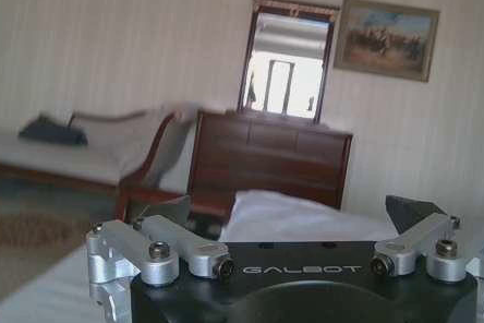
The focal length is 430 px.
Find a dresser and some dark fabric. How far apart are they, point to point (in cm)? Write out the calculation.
Dresser: pixel (243, 152), depth ≈ 314.6 cm
Dark fabric: pixel (44, 130), depth ≈ 335.0 cm
Offset across the image ≈ 157.5 cm
Depth offset = 335.0 - 314.6 = 20.4 cm
Distance = √(offset across the image² + depth offset²) = √(157.5² + 20.4²) = 158.8 cm
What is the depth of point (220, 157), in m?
3.156
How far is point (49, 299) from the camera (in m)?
1.019
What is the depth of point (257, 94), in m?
3.576
